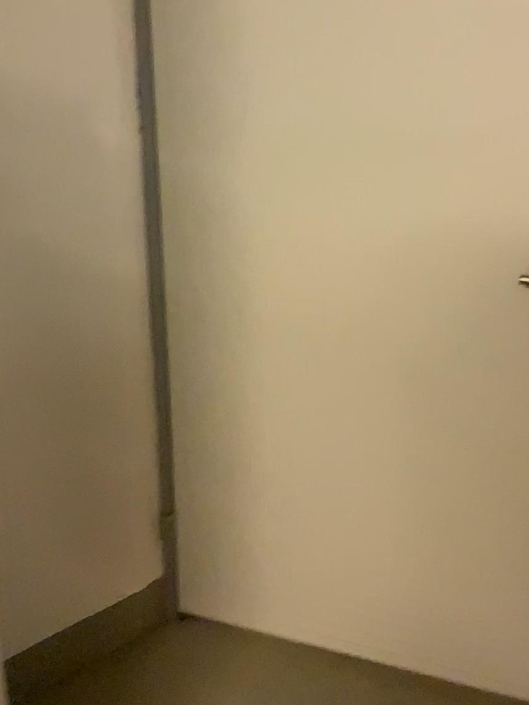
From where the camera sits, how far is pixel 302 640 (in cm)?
239

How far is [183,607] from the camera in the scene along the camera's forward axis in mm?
2509

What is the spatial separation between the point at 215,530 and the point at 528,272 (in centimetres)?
100

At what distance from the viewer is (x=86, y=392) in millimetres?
2194

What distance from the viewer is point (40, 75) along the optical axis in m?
1.90

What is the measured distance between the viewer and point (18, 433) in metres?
2.10

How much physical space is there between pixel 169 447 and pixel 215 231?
1.83ft

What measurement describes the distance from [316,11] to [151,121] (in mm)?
450

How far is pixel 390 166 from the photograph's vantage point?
74.6 inches

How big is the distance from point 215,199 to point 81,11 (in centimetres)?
47

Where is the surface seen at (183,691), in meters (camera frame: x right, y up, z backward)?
(-0.18, -0.75, -2.29)

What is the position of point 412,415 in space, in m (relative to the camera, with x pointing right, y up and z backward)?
(0.31, -0.13, -2.06)

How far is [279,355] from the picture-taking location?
84.8 inches

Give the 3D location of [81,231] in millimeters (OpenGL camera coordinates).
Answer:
(-383, 255, -2073)

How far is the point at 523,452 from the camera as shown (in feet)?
6.51

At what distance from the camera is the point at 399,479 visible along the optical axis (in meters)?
2.13

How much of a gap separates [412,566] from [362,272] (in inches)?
26.4
